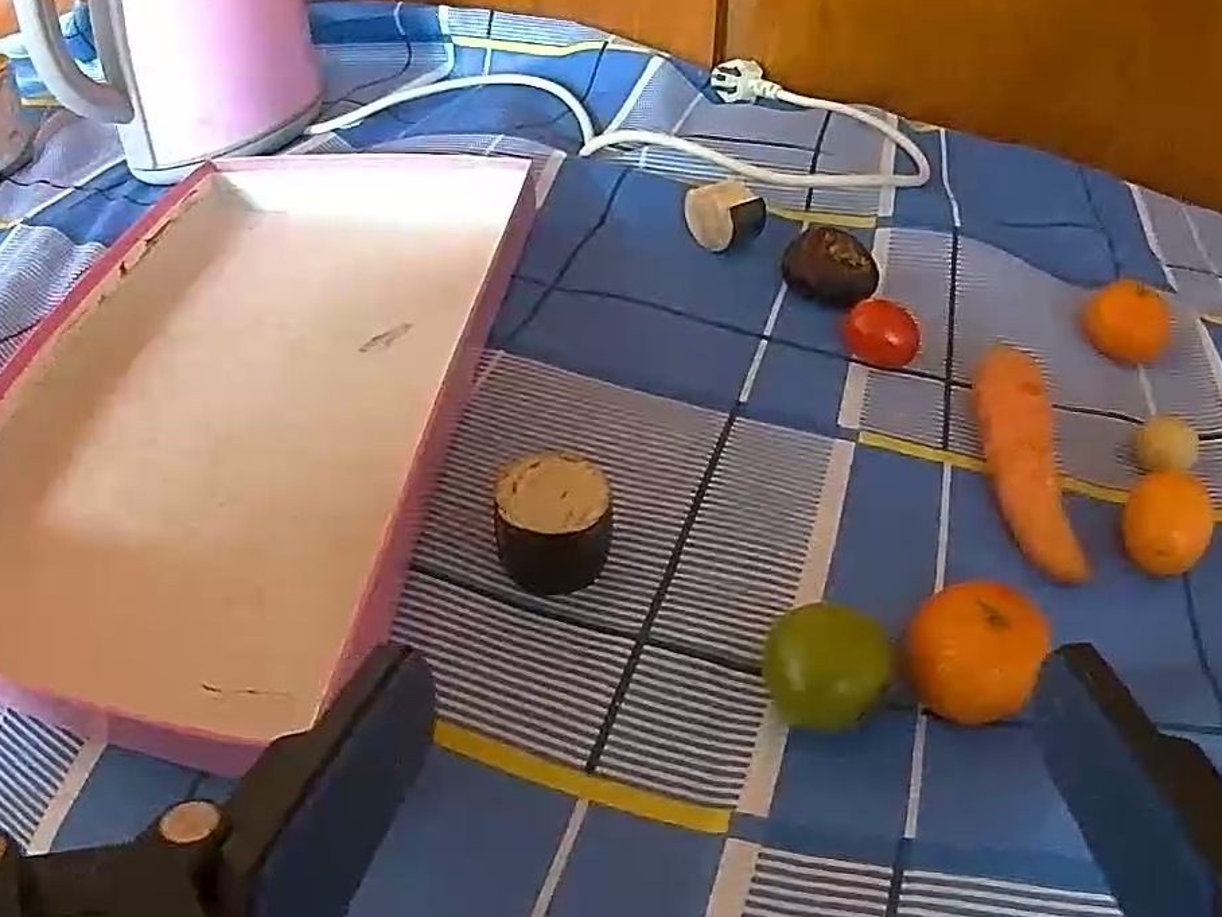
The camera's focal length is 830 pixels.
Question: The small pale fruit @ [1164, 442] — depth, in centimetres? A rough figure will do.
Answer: 29

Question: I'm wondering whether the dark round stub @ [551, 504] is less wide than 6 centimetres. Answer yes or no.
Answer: Yes.

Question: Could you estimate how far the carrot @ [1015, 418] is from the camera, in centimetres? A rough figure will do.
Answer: 28

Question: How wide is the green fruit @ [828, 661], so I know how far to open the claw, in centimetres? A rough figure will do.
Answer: 3

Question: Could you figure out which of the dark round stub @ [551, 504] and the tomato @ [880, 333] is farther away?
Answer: tomato

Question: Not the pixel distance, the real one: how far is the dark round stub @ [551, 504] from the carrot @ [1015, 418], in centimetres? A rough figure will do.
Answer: 16

